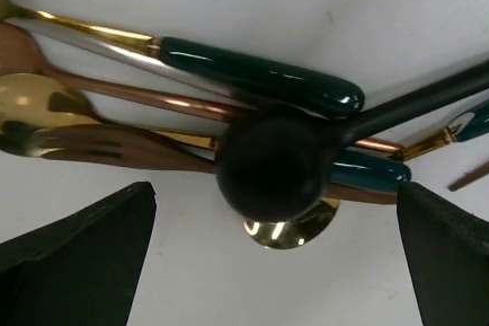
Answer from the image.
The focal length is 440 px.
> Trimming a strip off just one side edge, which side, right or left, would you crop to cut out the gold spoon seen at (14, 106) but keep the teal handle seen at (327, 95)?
left
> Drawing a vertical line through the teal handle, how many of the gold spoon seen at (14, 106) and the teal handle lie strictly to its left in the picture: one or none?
one
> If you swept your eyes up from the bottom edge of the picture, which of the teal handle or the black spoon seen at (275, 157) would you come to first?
the black spoon
